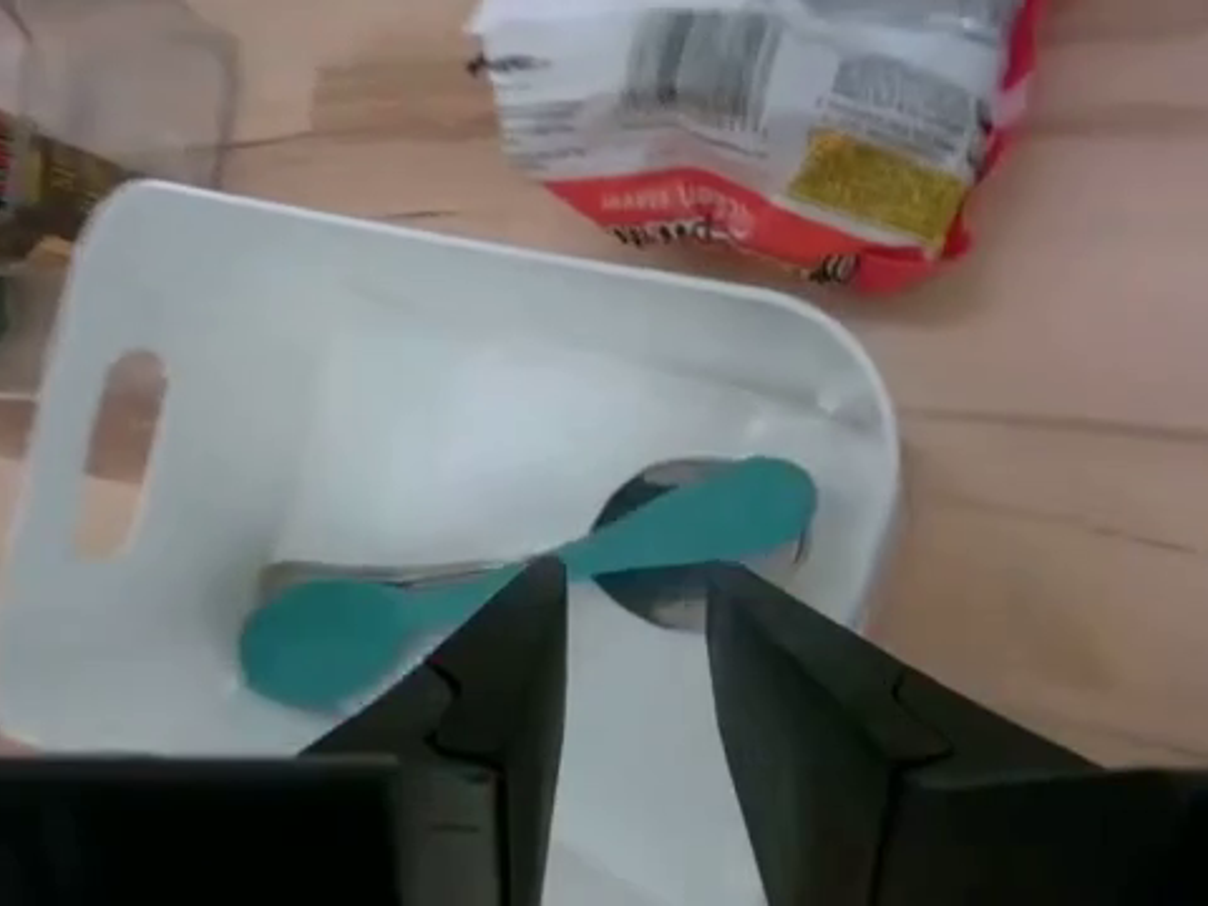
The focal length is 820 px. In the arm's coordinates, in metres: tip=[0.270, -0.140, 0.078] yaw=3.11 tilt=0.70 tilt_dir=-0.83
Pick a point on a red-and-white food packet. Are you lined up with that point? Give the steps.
Red-and-white food packet: pixel (768, 114)
Spot straight below the gripper: (813, 580)
Error right in the image ≈ 0.006 m (measured in the arm's xy plane; from this camera angle, the point appears left of the landing spot)
Error up in the image ≈ 0.088 m
Image right, in the arm's axes = (cos(yaw), sin(yaw)) = (cos(3.11), sin(3.11)) = (-1.000, 0.032)
Image up, in the arm's axes = (-sin(yaw), cos(yaw)) = (-0.032, -1.000)
Move = error right × image right + error up × image up = 0.006 × (-1.000, 0.032) + 0.088 × (-0.032, -1.000) = (-0.009, -0.088) m
New position = tip + move = (0.270, -0.140) + (-0.009, -0.088) = (0.261, -0.228) m
Length of the move = √((-0.009)² + (-0.088)²) = 0.088 m
Lined up (within 0.02 m)? 0.088 ≥ 0.02, so no
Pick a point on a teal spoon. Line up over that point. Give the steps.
Teal spoon: pixel (675, 527)
Spot straight below the gripper: (813, 580)
Error right in the image ≈ -0.022 m
Error up in the image ≈ 0.011 m
Image right, in the arm's axes = (cos(yaw), sin(yaw)) = (cos(3.11), sin(3.11)) = (-1.000, 0.032)
Image up, in the arm's axes = (-sin(yaw), cos(yaw)) = (-0.032, -1.000)
Move = error right × image right + error up × image up = -0.022 × (-1.000, 0.032) + 0.011 × (-0.032, -1.000) = (0.022, -0.012) m
New position = tip + move = (0.270, -0.140) + (0.022, -0.012) = (0.292, -0.152) m
Length of the move = √(0.022² + (-0.012)²) = 0.025 m
Already lined up (within 0.02 m)? 0.025 ≥ 0.02, so no
